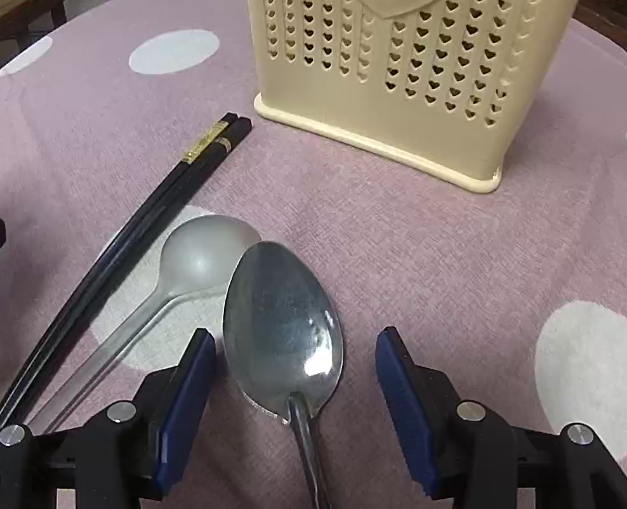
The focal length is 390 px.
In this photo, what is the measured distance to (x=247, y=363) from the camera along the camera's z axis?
11.8 cm

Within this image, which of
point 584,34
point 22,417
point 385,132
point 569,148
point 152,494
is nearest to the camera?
point 152,494

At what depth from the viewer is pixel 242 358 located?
11.8 cm

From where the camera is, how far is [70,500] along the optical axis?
0.092 meters

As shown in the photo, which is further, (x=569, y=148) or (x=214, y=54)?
(x=214, y=54)

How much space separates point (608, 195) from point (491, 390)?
145 millimetres

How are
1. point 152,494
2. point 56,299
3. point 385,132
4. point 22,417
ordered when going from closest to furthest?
point 152,494
point 22,417
point 56,299
point 385,132

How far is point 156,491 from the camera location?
62 millimetres

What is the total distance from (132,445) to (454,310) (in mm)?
114

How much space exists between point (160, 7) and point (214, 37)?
0.112 metres

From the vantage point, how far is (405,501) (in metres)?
0.100

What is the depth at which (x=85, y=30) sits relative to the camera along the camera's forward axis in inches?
11.00

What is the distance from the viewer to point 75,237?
150 mm

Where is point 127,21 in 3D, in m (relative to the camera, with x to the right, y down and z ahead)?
(-0.170, -0.214, 0.283)

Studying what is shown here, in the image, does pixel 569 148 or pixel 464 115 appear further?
pixel 569 148

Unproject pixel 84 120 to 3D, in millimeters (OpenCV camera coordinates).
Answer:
(-138, -80, 196)

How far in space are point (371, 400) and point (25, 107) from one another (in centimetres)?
28.5

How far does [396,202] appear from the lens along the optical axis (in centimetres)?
16.5

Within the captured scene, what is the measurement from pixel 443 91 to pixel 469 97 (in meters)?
0.011

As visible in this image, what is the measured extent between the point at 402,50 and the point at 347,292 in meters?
0.095

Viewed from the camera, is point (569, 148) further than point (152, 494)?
Yes

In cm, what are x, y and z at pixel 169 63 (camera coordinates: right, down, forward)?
(-9.8, -13.0, 23.1)

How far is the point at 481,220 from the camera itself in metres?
0.161
